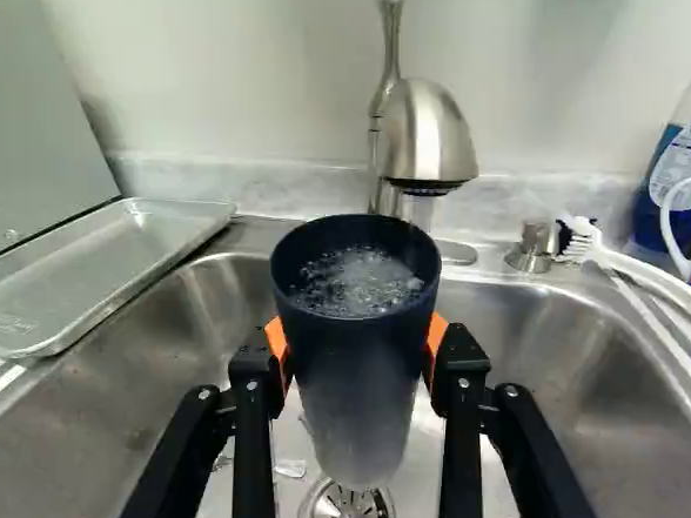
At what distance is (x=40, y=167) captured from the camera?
0.399 meters

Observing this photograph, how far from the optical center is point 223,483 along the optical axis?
0.359 metres

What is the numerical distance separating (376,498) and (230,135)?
57.7 cm

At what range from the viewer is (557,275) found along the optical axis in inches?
13.66

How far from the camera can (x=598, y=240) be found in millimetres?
336

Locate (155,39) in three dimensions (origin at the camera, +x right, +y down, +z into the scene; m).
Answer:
(-0.288, -0.333, 0.427)

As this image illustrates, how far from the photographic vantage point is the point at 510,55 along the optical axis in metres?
0.341

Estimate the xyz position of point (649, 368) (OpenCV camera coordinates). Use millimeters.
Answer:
(284, 103, 244)

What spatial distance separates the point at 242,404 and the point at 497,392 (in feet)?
0.355

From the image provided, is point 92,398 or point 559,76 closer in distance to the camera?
point 92,398

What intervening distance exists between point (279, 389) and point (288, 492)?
319mm

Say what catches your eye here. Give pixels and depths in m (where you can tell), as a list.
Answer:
- sink [545, 334]: 0.344 m
- dark cup [362, 382]
- metal pump [534, 248]: 0.340 m
- white brush [634, 266]: 0.311 m
- faucet [425, 139]: 0.135 m
- drain [346, 512]: 0.332 m

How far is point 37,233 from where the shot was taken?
1.330 ft

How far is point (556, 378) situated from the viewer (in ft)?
1.150

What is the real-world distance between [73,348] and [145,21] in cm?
46.4

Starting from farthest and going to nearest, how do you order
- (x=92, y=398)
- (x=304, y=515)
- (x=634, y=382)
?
(x=304, y=515)
(x=92, y=398)
(x=634, y=382)

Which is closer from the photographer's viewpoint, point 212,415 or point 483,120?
point 212,415

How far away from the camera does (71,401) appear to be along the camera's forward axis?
0.271 meters
